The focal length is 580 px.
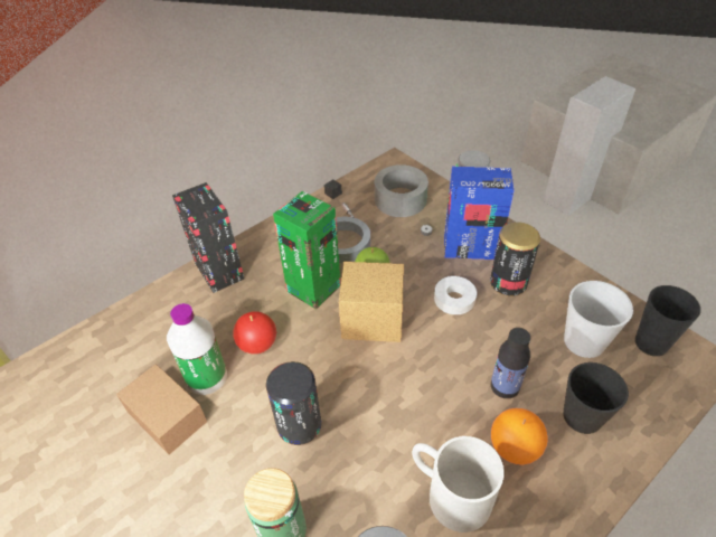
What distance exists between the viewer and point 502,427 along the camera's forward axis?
786mm

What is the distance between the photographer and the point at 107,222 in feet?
8.064

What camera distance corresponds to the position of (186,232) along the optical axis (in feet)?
3.330

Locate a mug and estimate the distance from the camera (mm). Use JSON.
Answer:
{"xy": [465, 479], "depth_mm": 797}

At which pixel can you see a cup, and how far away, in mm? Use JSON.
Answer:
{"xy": [595, 394], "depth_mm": 856}

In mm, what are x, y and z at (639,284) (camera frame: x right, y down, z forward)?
(1031, 59, 2142)

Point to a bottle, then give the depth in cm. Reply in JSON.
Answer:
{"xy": [196, 350], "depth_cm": 82.4}

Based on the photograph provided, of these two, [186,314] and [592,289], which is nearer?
[186,314]

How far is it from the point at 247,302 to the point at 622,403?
613 millimetres

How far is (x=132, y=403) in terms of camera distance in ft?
2.743

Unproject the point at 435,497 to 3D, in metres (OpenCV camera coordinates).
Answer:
(0.098, 0.287, 0.734)

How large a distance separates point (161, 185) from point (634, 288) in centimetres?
200.2

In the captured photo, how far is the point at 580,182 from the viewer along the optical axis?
7.496ft

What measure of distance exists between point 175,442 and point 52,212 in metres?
2.044

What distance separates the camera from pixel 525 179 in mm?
2576

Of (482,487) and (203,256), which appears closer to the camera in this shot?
(482,487)

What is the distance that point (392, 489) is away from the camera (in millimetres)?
794

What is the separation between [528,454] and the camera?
30.36 inches

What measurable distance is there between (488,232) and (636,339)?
0.973ft

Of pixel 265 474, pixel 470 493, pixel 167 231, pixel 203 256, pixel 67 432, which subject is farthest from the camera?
pixel 167 231

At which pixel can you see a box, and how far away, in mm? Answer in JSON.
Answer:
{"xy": [162, 408], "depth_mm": 829}
